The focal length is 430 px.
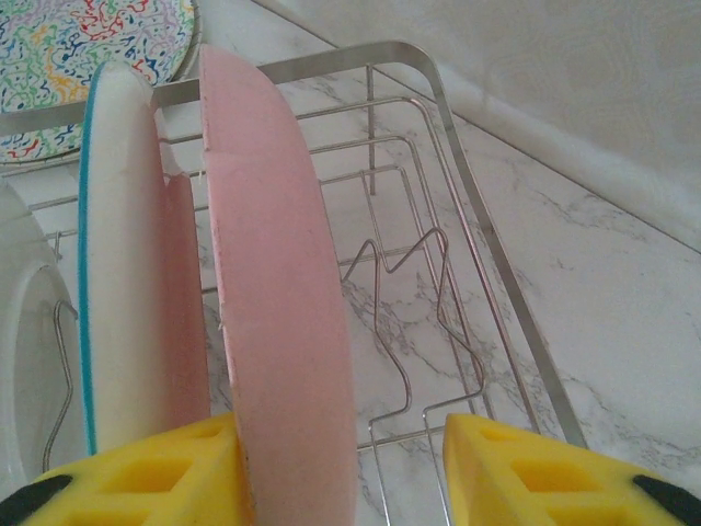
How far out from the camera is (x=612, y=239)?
0.30m

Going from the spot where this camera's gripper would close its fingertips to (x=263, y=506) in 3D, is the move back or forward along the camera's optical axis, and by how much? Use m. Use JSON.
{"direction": "back", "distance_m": 0.017}

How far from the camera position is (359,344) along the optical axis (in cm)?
27.8

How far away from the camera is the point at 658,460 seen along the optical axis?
0.804 feet

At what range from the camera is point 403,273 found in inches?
11.60

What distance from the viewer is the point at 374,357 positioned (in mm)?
275

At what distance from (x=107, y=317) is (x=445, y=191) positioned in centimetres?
27.2

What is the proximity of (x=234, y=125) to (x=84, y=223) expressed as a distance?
37 mm

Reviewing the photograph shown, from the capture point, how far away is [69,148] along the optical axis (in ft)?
1.09

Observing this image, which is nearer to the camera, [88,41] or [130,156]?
[130,156]

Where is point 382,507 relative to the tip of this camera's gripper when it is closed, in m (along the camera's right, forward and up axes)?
(0.018, 0.149, -0.101)

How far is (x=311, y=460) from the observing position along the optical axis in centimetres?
8.3

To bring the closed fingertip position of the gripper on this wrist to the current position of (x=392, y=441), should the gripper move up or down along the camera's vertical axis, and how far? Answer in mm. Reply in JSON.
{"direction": "down", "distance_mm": 67}

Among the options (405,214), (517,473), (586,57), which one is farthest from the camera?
(405,214)

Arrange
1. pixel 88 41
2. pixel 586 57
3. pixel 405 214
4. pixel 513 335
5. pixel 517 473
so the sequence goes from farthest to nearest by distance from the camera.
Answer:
pixel 88 41 > pixel 405 214 > pixel 513 335 > pixel 586 57 > pixel 517 473

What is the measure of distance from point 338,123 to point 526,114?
13.9cm

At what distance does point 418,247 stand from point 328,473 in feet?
0.75

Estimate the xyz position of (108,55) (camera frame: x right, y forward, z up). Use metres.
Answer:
(-0.208, 0.367, 0.182)

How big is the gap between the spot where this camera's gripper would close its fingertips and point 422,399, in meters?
0.18

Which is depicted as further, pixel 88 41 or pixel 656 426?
pixel 88 41

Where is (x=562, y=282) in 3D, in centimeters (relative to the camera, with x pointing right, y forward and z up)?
(14.2, 28.7, -1.0)

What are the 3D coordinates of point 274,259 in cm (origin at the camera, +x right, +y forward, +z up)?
(-1.5, 8.6, 0.1)

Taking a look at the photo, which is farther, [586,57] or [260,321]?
[586,57]

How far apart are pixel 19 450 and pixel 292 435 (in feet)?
0.40

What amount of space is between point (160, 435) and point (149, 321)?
0.02m

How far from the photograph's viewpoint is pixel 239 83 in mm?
104

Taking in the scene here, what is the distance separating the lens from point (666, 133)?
0.792 ft
